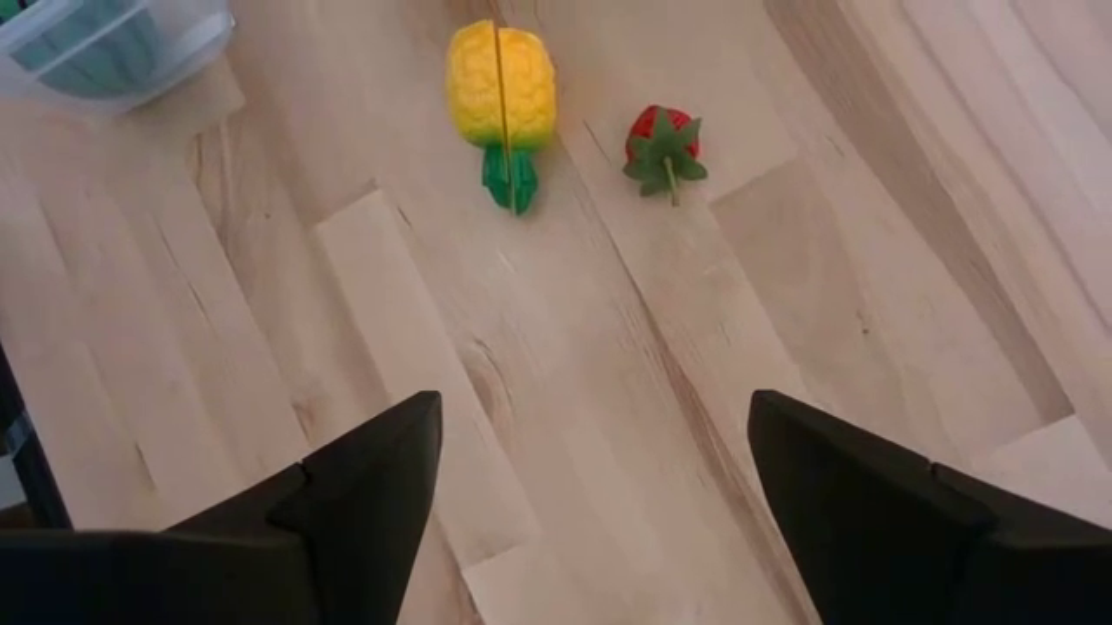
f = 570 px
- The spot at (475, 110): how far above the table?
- Its height is 40 mm.
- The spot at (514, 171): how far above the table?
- It's 25 mm up.
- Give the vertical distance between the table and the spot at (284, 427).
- It's 0 mm up.
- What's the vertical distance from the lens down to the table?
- It's 268 mm up.
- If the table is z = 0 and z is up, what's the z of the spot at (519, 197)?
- It's 18 mm up.
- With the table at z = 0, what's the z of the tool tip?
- I'd estimate 158 mm.
